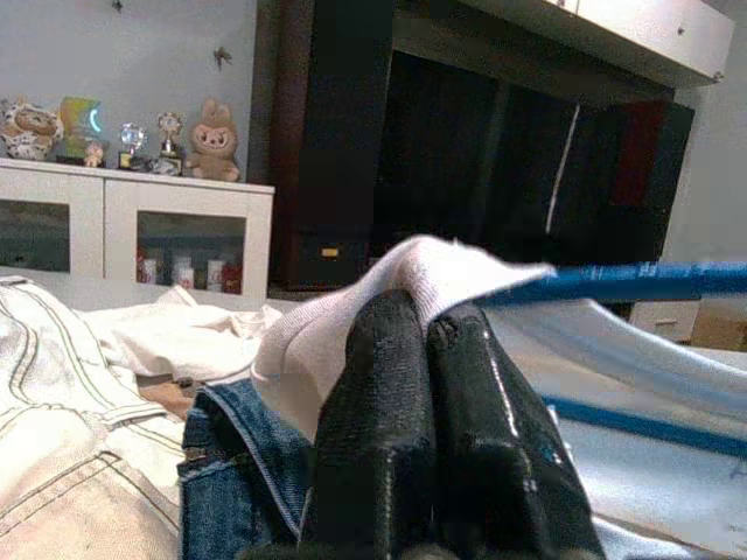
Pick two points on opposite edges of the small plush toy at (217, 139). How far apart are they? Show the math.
True size ~ 12.6 cm
Endpoints: (192, 137), (236, 142)
Size in pixels = sqrt((236 - 192)**2 + (142 - 137)**2) = 44 px
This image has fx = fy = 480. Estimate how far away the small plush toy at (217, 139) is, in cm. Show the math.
Depth = focal length * true size / size in pixels = 480 * 12.6 / 44 = 137.5 cm
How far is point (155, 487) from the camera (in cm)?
20.1
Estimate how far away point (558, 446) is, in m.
0.064
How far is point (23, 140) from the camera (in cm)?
122.1
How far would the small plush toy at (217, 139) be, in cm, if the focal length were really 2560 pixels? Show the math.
Depth = focal length * true size / size in pixels = 2560 * 12.6 / 44 = 733.1 cm
